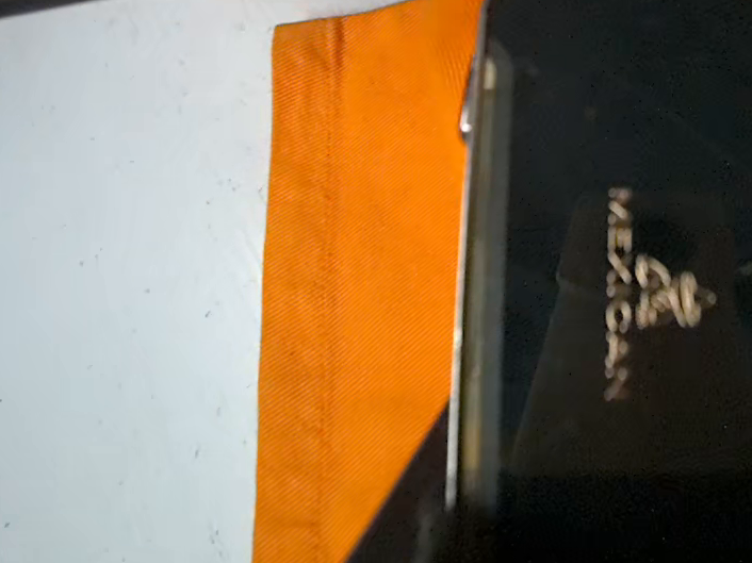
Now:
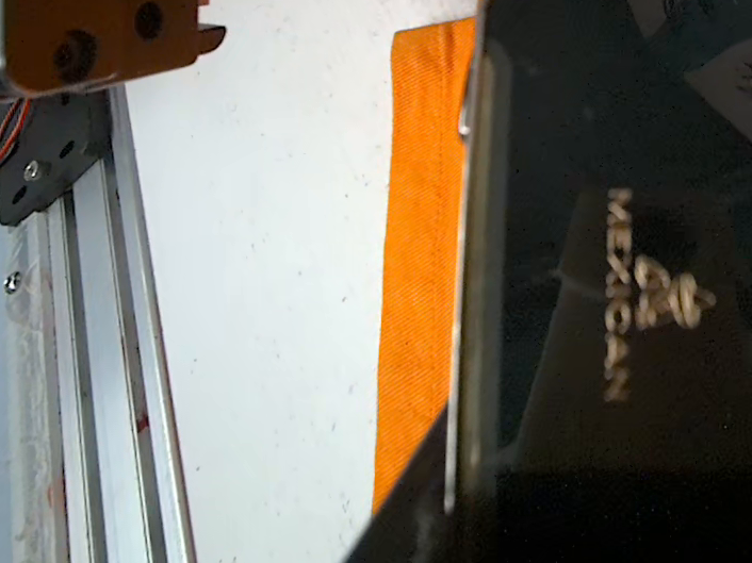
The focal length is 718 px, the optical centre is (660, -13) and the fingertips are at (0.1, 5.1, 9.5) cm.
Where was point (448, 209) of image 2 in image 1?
[340, 211]
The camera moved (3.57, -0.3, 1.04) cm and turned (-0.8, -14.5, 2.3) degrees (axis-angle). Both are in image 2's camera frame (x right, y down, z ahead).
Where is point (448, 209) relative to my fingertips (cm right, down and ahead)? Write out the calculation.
In image 1: (340, 211)
Lens distortion: small
Without the rotation = (340, 211) rotated by (0.8, 14.5, -2.3) degrees = (548, 192)
Shift in x = 548 − 448 = 100 px
Pixels from centre = 548 − 660 = -112 px
Depth = (focal length × move right − pixels from centre × move ahead) / shift = (718 × 3.57 − (-112) × 1.04) / 100 = (2563.26 − (-116.48)) / 100 = 2679.74 / 100 = 26.8 cm
Right of the camera ≈ -7.9 cm
Down from the camera ≈ 7.7 cm
Offset = (right, down, depth) − fingertips = (-7.9, 7.7, 26.8) − (0.1, 5.1, 9.5) = (-8.0, 2.6, 17.3) cm
Is that point where the fingertips would close? no
